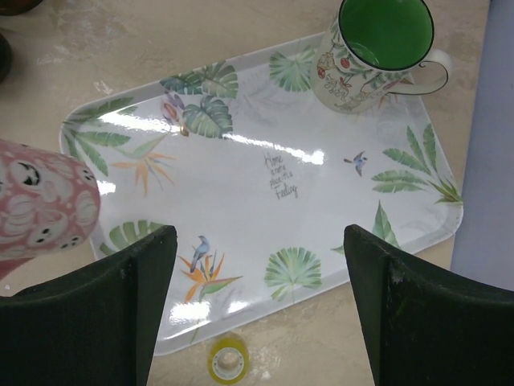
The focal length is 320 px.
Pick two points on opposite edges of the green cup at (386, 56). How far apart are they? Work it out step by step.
Physical span ≈ 14.3 cm
Edges: (316, 56), (449, 56)
Span in pixels = 449 - 316 = 133 px
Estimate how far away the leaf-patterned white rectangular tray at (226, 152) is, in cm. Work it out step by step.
Physical span ≈ 45.1 cm
Edges: (91, 243), (426, 112)
Span in pixels = √((426 - 91)² + (243 - 112)²) = 360 px
Distance from the camera = focal length · physical span / span in pixels = 320 · 45.1 / 360 = 40.1 cm
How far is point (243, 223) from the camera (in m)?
0.385
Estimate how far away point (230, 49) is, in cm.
41.5
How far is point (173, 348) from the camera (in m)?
0.354
